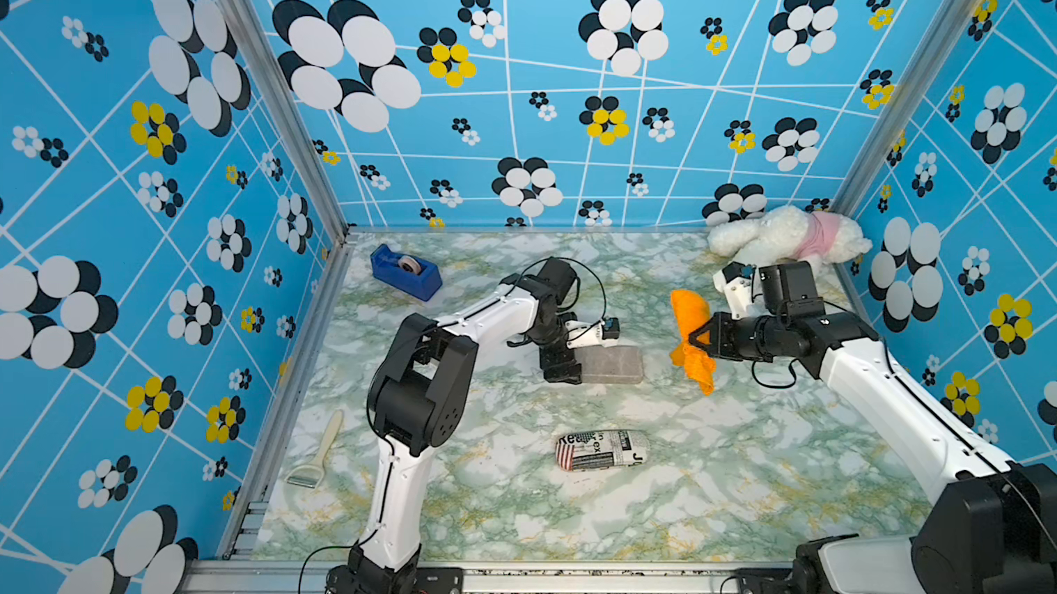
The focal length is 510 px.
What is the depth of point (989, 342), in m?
0.819
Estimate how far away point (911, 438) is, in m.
0.479
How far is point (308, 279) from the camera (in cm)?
114.9
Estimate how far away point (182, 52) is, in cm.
75.5
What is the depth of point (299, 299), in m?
1.117
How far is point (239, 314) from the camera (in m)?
0.901
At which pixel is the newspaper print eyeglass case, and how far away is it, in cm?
(585, 449), 86.1 cm
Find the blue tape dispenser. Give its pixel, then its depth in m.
(420, 280), 1.063 m
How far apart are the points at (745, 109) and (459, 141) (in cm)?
59.1
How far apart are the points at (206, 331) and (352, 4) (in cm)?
59.6
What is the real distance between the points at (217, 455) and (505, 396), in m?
0.482
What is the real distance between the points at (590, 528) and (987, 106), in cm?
92.3
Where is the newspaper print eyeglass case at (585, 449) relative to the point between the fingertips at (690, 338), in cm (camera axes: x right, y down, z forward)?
-17.2, 18.8, 1.8
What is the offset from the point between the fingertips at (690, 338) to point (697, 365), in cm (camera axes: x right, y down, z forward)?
0.5, 4.0, -2.1
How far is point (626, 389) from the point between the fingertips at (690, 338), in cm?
18.9
